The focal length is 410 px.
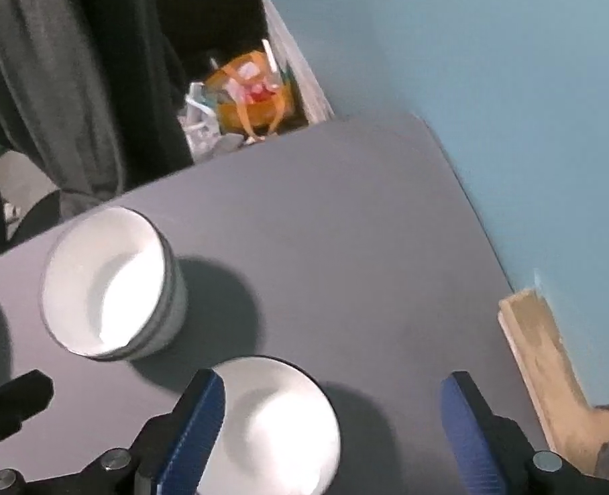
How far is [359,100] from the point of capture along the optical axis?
0.557m

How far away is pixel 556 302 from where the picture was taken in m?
0.250

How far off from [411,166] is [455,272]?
0.349 ft

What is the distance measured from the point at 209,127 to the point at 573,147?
842 mm

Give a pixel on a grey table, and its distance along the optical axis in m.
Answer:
(351, 216), 0.349 m

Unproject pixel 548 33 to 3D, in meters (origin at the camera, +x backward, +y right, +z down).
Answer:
(-0.168, 0.125, -0.116)

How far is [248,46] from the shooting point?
1.020 metres

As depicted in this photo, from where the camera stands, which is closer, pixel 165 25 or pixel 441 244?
pixel 441 244

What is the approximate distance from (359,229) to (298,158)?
91mm

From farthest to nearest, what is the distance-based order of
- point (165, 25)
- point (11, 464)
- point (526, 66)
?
point (165, 25) > point (11, 464) > point (526, 66)

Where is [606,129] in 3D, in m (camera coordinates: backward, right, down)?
(-0.156, 0.145, -0.061)

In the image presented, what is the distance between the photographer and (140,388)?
30.7cm

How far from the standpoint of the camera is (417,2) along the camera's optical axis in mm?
290

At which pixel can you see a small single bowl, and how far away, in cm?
(271,438), 27.1 cm

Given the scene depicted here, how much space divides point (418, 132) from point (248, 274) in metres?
0.208

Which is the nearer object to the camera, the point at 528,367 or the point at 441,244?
the point at 528,367

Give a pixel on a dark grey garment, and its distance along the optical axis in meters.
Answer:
(56, 62), 0.389 meters

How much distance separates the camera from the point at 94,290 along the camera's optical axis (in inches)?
12.43

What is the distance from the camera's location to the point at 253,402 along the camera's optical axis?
0.279 meters

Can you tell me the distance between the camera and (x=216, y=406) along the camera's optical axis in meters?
0.103
